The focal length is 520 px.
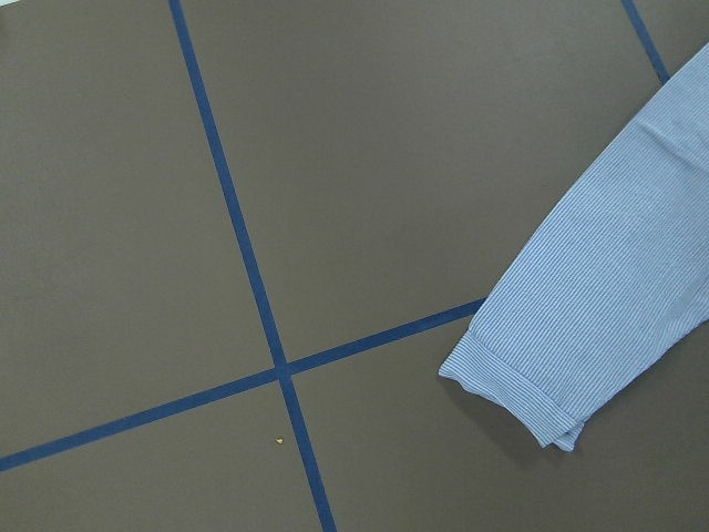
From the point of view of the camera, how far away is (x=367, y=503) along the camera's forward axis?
15.41 inches

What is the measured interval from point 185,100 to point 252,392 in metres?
0.26

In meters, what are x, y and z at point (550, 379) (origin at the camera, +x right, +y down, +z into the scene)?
(0.151, 0.086, 0.400)

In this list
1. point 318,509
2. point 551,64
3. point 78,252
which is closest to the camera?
point 318,509

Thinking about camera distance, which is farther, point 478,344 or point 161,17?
point 161,17

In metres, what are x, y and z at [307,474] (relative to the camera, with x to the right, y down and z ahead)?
(-0.036, 0.158, 0.395)

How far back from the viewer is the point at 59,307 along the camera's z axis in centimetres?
41.7

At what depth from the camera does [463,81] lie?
459mm

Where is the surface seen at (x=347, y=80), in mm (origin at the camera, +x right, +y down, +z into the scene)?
(-7, -168, 458)

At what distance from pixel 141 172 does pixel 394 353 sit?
0.862 ft

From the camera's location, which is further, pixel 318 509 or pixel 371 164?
pixel 371 164

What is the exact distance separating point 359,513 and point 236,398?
0.13 m

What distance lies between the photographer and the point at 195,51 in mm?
462

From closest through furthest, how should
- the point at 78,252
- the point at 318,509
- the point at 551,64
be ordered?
the point at 318,509 < the point at 78,252 < the point at 551,64

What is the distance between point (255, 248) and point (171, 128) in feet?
0.43

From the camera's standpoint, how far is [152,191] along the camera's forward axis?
0.44 meters

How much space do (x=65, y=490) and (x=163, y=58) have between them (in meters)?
0.37

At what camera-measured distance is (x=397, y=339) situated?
416 mm

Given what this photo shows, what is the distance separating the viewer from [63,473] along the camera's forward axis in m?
0.39

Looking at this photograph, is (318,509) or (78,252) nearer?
(318,509)

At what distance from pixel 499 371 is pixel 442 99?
23.9 centimetres

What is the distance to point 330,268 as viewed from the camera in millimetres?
426

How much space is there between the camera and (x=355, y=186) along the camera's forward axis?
1.441ft
